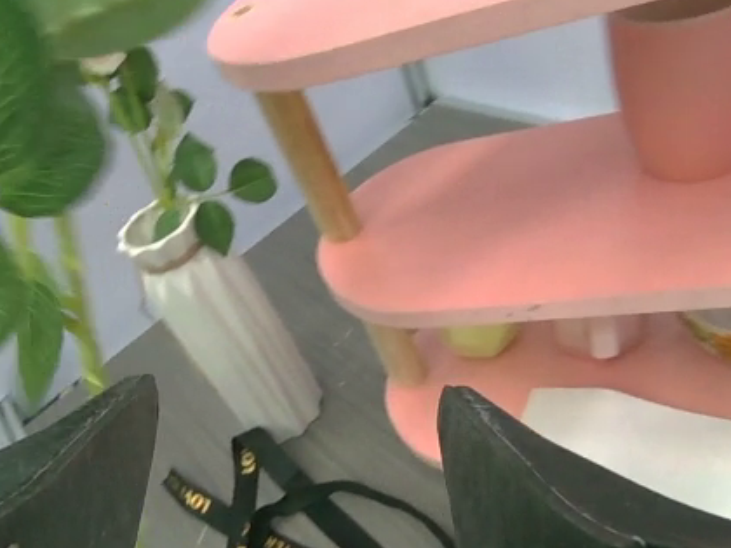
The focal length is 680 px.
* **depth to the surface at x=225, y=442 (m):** 0.644
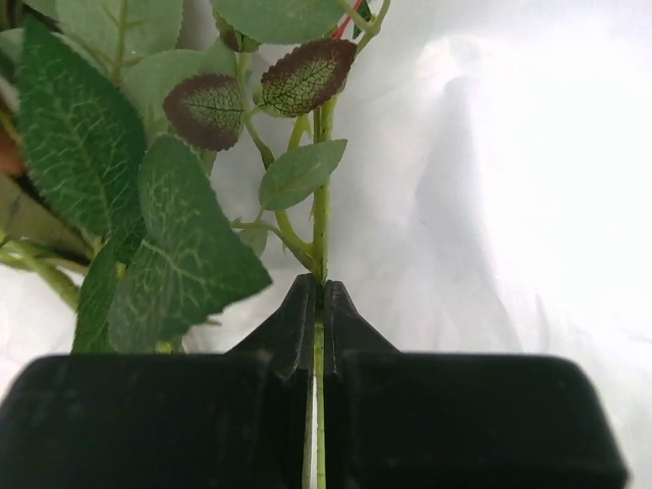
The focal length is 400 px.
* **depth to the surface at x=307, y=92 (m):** 0.117
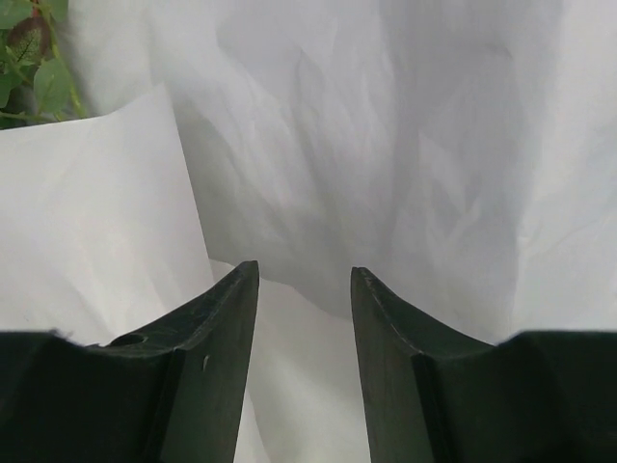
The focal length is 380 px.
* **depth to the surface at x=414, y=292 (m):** 0.216
